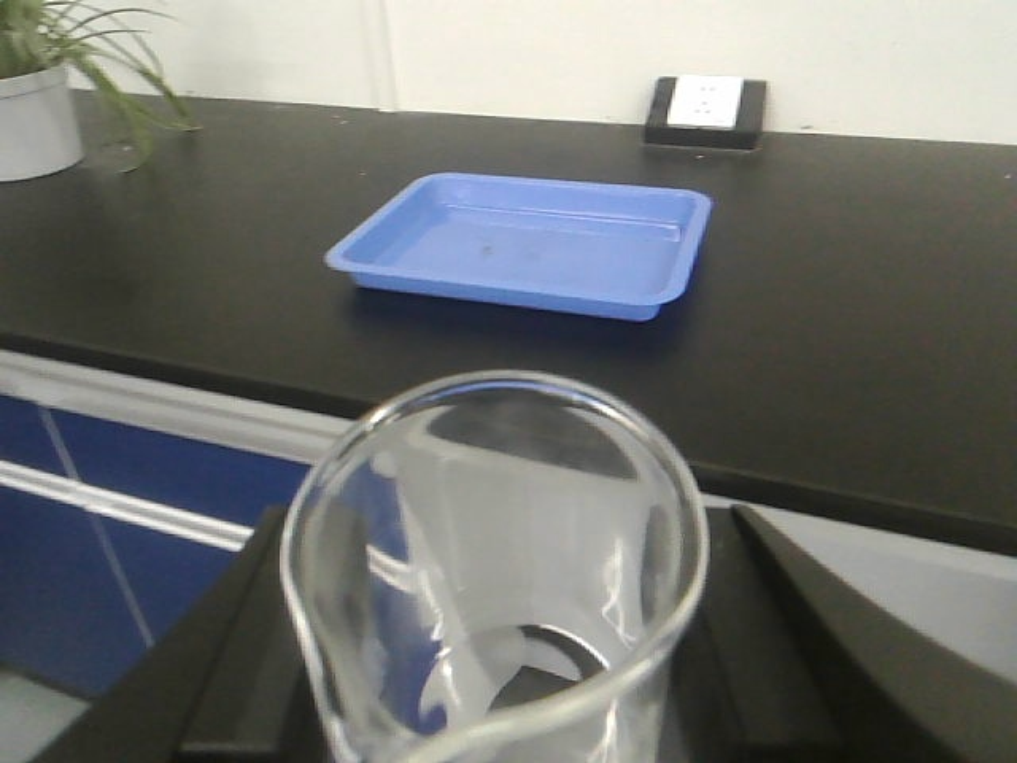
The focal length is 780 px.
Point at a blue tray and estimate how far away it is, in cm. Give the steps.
Position in the image: (601, 250)
Edges: (354, 230), (693, 257)
Span in the image = √((693 − 354)² + (257 − 230)²) = 340 px
True span ≈ 32.6 cm
Distance = focal length × true span ÷ span in the image = 780 × 32.6 ÷ 340 = 74.8 cm
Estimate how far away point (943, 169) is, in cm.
92.3
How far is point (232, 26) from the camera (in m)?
1.30
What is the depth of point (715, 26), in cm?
104.5
